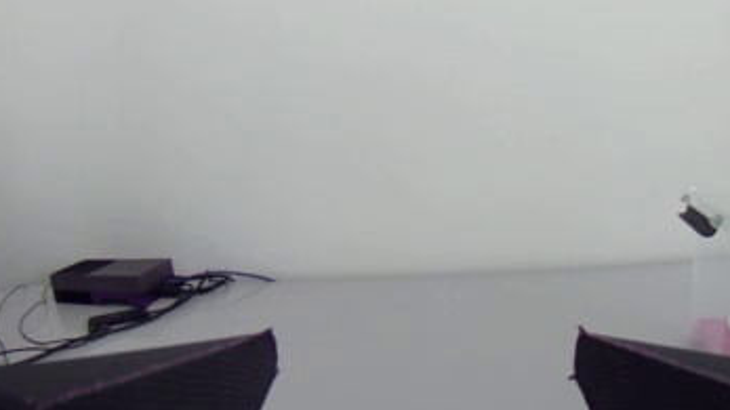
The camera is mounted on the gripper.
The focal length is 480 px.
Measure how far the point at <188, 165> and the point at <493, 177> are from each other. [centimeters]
54.7 centimetres.

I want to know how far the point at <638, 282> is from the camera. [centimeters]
65.0 centimetres.

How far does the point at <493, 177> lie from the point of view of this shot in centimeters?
75.8 centimetres.

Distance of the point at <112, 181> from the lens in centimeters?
88.4 centimetres.

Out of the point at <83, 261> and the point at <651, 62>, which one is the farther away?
The point at <83, 261>.

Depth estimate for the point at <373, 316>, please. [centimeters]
64.8 centimetres.

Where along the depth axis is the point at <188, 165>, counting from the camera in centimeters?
84.7 centimetres.

